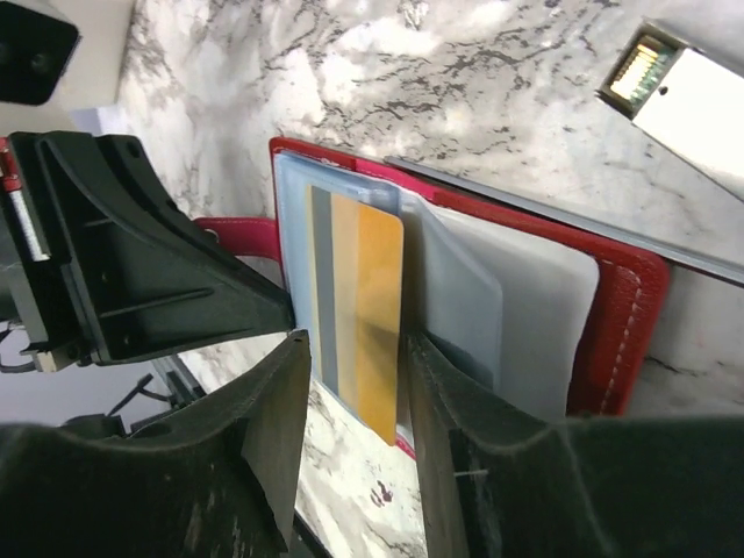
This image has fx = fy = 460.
Question: What's the distance from the claw tips to the credit card near 365,269 (mm)? Digits only.
Answer: 24

